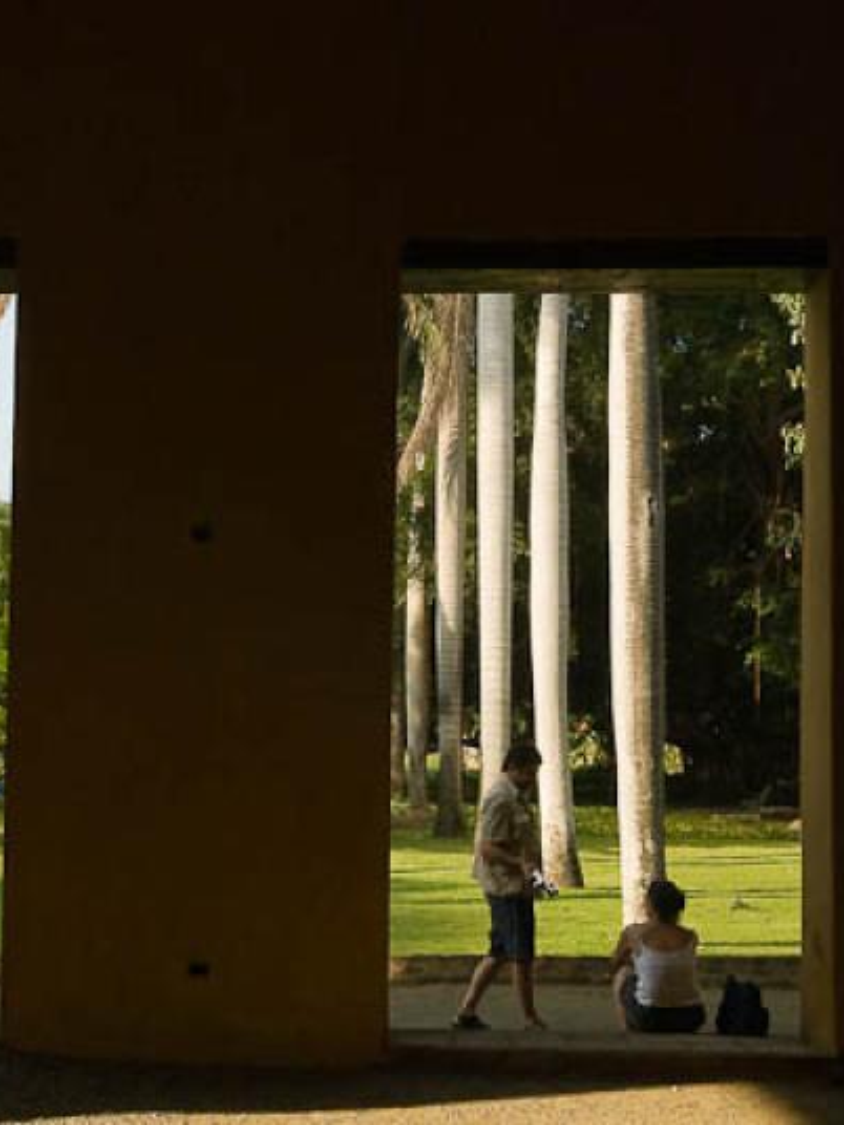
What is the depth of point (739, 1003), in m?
8.06
